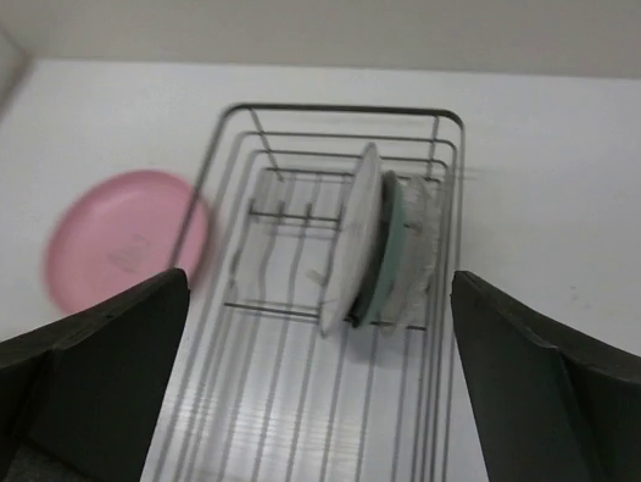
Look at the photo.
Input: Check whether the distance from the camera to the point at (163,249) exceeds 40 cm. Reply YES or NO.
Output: YES.
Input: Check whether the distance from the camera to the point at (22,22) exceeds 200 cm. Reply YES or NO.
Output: NO.
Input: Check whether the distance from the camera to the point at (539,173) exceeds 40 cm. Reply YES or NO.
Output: YES.
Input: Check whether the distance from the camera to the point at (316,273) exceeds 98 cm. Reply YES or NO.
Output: NO.
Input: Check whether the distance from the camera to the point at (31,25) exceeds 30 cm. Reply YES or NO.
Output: YES.
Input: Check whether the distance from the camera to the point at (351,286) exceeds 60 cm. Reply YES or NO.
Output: NO.
